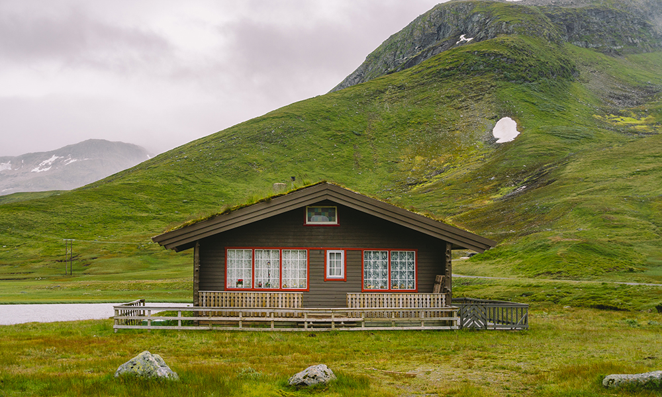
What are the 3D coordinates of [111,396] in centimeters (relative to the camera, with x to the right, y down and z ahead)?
(-387, 349, 898)

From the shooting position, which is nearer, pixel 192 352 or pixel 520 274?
pixel 192 352

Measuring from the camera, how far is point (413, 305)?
22.0m

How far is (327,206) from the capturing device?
75.8ft

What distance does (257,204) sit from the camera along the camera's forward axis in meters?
21.7

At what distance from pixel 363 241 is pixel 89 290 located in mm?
36538

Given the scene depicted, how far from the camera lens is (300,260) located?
2284 centimetres

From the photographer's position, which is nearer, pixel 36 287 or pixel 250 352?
pixel 250 352

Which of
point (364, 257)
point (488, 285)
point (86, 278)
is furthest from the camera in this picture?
point (86, 278)

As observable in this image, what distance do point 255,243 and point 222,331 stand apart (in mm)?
4293

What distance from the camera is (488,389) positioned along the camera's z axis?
33.9ft

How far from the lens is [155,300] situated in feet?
120

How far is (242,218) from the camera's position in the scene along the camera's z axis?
21641 mm

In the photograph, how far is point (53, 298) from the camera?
134 feet

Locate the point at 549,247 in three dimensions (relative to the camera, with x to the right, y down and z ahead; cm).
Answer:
(2285, 510, 5331)

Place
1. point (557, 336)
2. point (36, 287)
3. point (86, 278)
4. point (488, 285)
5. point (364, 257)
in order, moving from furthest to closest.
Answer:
point (86, 278) → point (36, 287) → point (488, 285) → point (364, 257) → point (557, 336)

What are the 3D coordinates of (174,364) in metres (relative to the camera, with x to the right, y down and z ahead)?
(-3.76, 4.00, 12.21)

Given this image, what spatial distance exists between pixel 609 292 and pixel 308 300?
21.1 m

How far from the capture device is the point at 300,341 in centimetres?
1772

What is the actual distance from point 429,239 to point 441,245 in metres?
0.62

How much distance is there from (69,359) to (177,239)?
861 cm

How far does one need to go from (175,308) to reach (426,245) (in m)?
11.1

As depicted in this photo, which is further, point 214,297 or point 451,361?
point 214,297
